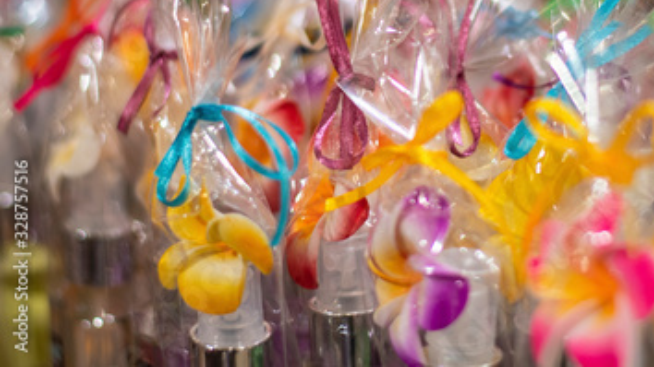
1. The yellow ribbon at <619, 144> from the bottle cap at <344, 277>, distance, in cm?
10.5 cm
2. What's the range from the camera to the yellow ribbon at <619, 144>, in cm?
42.3 cm
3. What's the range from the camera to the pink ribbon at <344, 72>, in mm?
458 mm
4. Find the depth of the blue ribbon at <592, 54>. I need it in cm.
46.4 cm
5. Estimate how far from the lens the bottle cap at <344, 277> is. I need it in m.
0.463 m
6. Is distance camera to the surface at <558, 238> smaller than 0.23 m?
No
